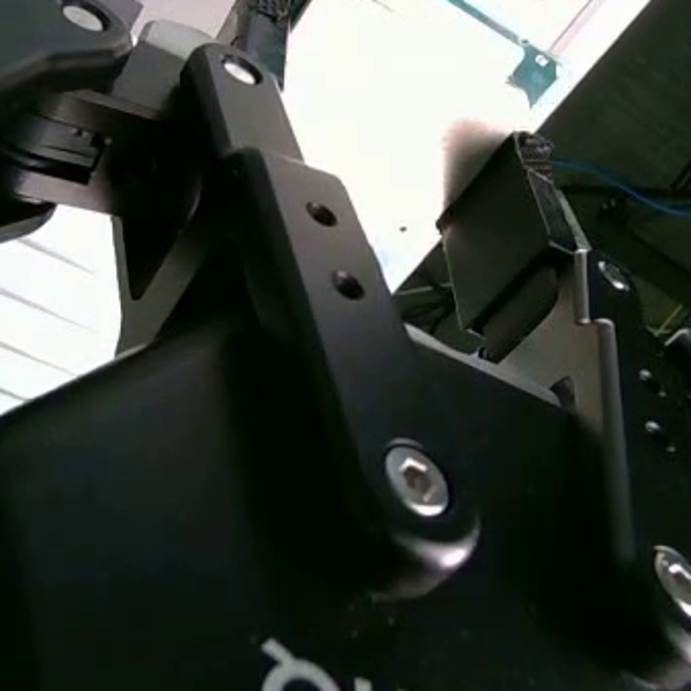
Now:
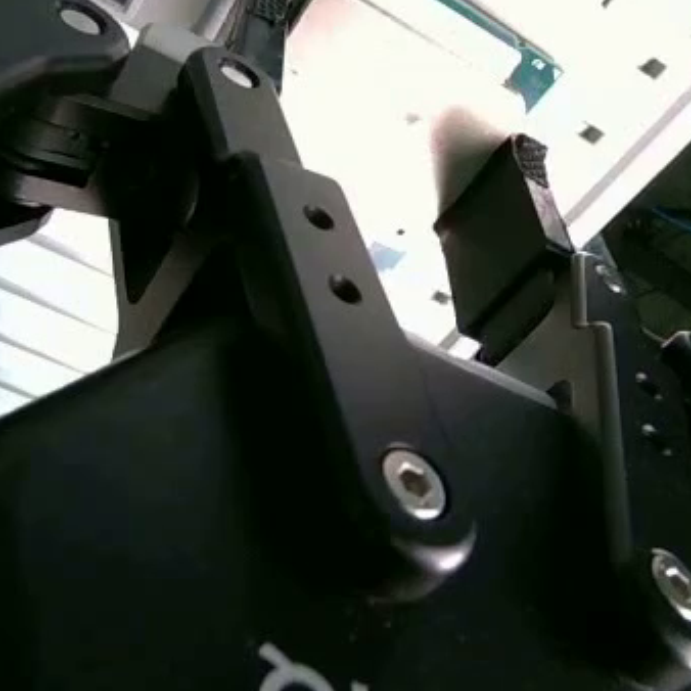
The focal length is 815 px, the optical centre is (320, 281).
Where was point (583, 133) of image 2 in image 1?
hidden
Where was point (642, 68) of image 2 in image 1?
out of view
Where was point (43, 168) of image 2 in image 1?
on the gripper
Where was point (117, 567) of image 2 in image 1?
on the gripper
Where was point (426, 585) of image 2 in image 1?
on the gripper
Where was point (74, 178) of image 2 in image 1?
on the gripper
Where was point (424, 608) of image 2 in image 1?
on the gripper
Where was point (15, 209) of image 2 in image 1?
on the gripper
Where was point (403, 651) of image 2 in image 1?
on the gripper
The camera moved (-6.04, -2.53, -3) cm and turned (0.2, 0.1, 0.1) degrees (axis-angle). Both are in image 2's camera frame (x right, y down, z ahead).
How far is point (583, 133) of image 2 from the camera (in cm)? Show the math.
In image 1: hidden, so can't triangulate
Depth ≈ 39.1 cm
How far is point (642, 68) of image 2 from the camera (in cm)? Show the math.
In image 1: out of view, so can't triangulate
Depth ≈ 36.5 cm
